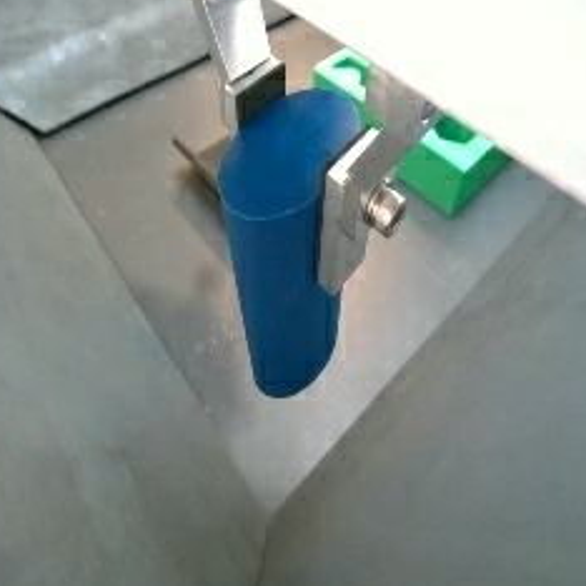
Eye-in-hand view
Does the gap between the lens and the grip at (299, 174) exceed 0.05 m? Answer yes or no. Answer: Yes
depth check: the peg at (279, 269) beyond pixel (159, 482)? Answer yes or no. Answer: No
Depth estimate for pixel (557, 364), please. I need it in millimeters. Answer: That's 233 mm.
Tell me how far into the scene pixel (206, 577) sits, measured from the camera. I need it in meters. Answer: The camera is 0.215 m from pixel (206, 577).
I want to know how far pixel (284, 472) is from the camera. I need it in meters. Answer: It's roughly 0.305 m from the lens.
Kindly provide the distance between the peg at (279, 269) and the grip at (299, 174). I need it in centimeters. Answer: Roughly 2.4 cm.
